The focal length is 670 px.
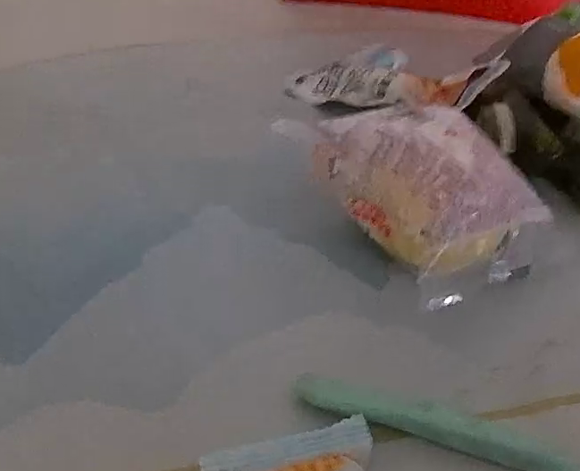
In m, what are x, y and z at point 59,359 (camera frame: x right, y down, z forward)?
(-0.085, 0.043, 0.233)

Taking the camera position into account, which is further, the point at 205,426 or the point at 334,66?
the point at 334,66

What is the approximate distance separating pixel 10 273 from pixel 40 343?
44 millimetres

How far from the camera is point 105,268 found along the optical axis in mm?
267

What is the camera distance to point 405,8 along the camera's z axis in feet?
1.50

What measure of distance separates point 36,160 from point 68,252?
0.08 meters

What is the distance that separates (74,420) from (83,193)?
0.403ft

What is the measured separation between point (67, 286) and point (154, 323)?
0.143 feet

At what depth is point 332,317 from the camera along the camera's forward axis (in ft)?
0.82

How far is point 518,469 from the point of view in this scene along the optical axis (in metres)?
0.20

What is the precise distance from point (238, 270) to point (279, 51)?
18.4 centimetres

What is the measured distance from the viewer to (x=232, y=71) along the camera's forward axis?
1.253 feet

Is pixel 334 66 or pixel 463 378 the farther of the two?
pixel 334 66

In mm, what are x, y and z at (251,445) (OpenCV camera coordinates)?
(-12, 63, 194)

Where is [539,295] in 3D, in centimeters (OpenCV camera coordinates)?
(10.2, 2.2, 26.0)

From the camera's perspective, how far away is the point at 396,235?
0.830 feet

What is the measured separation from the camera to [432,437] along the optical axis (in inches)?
8.08

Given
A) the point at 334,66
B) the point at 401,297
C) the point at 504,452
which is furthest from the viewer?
the point at 334,66

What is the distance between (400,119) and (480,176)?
0.04 metres

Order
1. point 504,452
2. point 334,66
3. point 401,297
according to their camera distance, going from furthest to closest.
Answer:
point 334,66 > point 401,297 > point 504,452

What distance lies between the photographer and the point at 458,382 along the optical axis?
0.23m

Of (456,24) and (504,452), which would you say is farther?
(456,24)

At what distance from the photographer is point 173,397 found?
0.728ft
